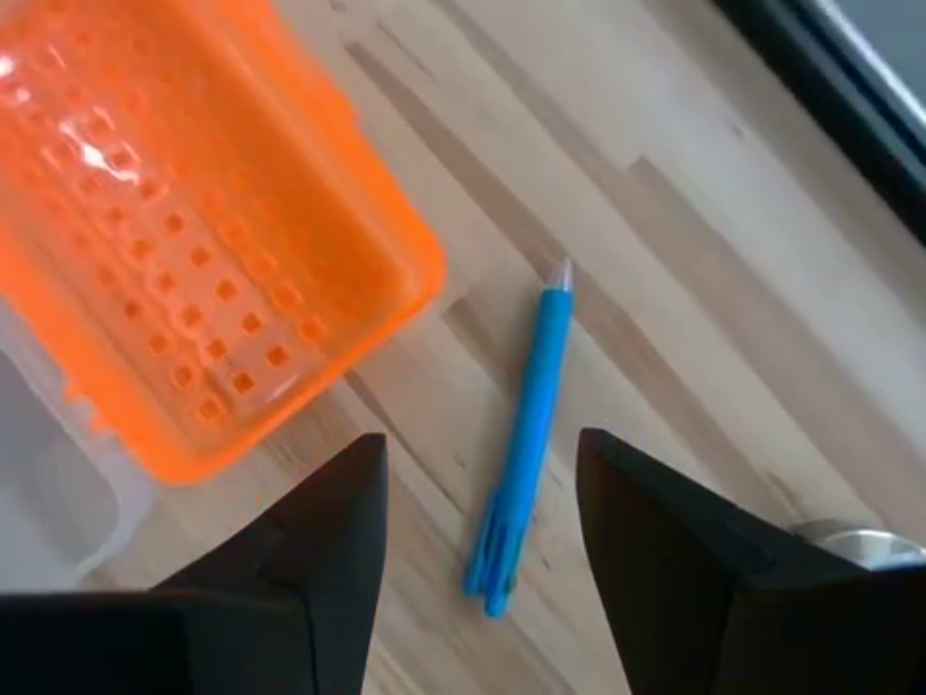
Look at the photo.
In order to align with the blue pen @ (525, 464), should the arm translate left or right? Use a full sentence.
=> To center on the blue pen @ (525, 464), the arm must translate right.
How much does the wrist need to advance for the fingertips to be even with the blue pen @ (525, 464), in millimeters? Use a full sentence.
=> Looking down the gripper's axis, the fingertips are behind the blue pen @ (525, 464) by 118 mm.
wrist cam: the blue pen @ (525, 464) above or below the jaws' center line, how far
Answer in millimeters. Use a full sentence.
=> In end-effector coordinates, the vertical delta from the gripper's pointing axis to the blue pen @ (525, 464) is 73 mm down.
